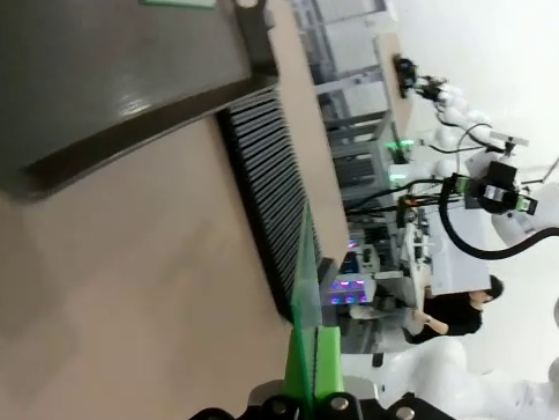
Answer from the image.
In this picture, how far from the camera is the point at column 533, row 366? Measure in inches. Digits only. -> 118.7
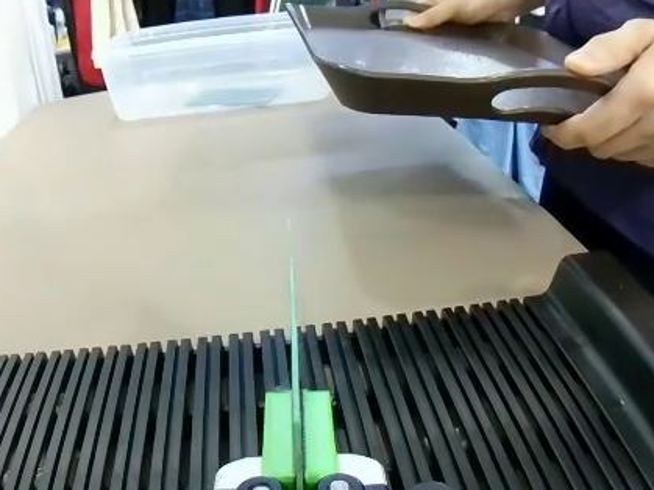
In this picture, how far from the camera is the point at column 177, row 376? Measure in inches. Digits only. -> 9.8
